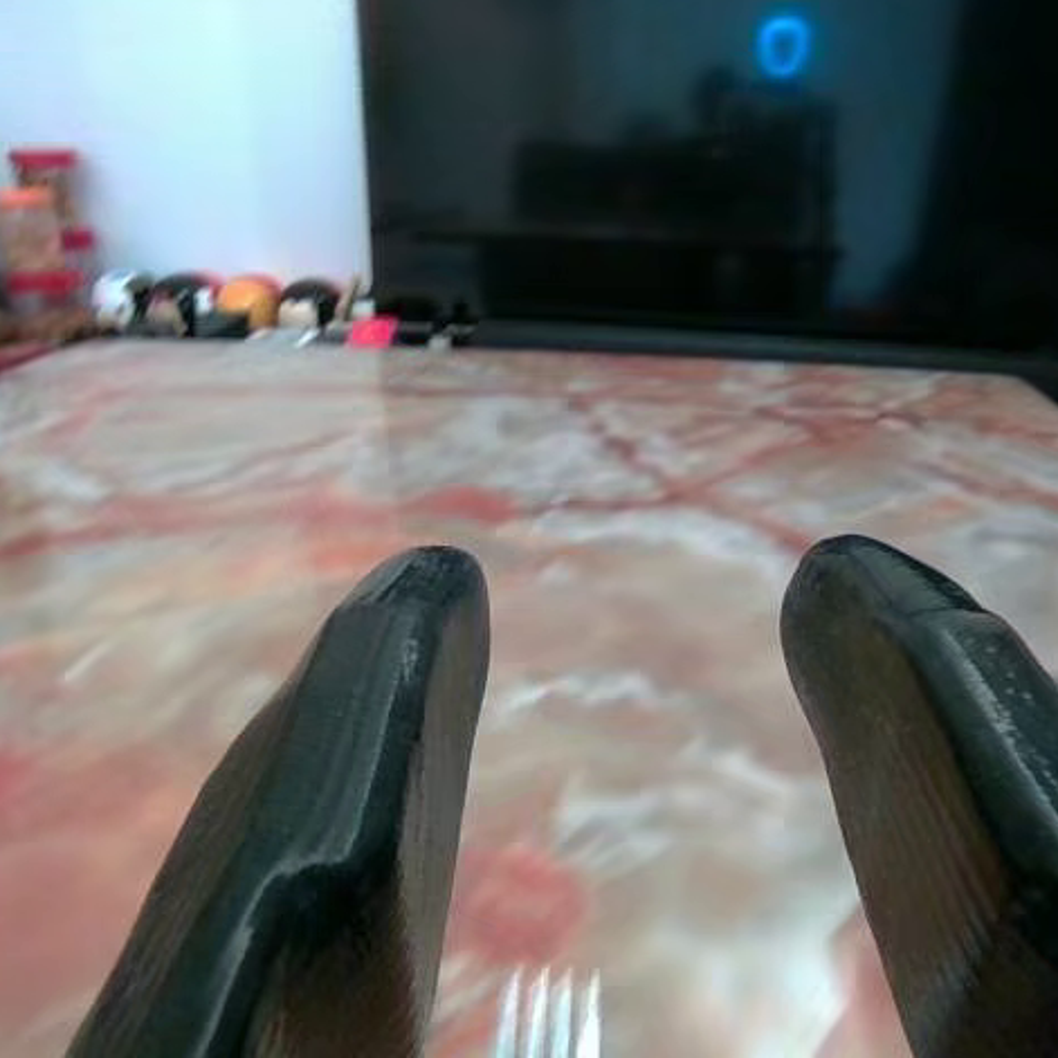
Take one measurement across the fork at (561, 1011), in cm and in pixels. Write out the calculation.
True span ~ 2.5 cm
Endpoints: (497, 1011), (600, 1011)
Span in the image = 600 - 497 = 103 px
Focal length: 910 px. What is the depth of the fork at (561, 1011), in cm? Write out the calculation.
Distance = focal length * true span / span in the image = 910 * 2.5 / 103 = 22.1 cm
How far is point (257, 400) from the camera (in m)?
0.752
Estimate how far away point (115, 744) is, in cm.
31.7
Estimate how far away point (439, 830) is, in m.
0.074
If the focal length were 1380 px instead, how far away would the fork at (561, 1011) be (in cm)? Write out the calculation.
Distance = focal length * true span / span in the image = 1380 * 2.5 / 103 = 33.5 cm
